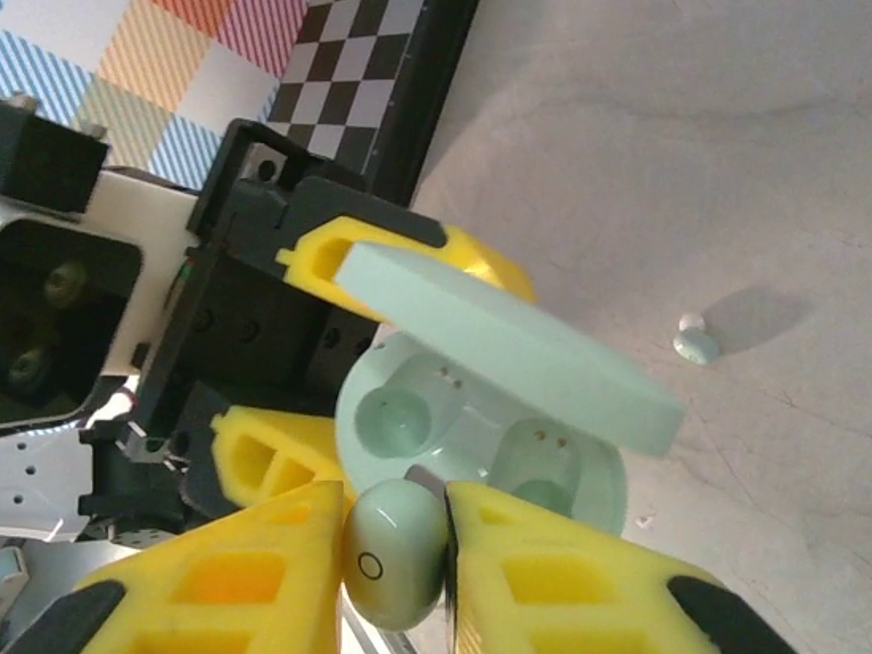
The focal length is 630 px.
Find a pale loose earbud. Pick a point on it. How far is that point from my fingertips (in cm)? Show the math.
Where the fingertips would meet: pixel (395, 514), depth ≈ 9.3 cm
Pale loose earbud: pixel (696, 346), depth ≈ 31.4 cm
Forward = object depth - fingertip depth = 31.4 - 9.3 = 22.1 cm
Right of the fingertips ≈ 15.5 cm
Down from the fingertips ≈ -0.1 cm
Distance = sqrt(forward^2 + right^2 + down^2) = sqrt(22.1^2 + 15.5^2 + (-0.1)^2) = 27.0 cm
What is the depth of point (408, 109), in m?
0.48
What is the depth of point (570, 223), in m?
0.40
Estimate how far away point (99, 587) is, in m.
0.06
